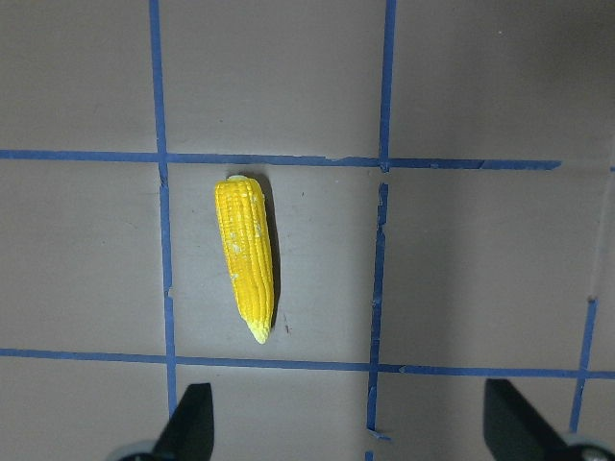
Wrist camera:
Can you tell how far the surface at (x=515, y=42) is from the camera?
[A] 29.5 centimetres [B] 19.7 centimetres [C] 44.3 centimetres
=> C
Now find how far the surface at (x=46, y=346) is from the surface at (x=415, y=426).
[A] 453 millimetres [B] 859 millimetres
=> A
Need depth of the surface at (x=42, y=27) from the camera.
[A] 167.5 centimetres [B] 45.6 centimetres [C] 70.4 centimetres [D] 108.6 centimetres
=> B
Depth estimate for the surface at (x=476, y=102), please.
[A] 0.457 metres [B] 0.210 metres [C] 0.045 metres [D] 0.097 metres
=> A
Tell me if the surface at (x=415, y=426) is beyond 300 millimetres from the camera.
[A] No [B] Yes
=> B
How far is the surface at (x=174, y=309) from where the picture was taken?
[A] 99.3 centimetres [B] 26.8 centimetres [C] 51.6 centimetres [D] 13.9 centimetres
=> C
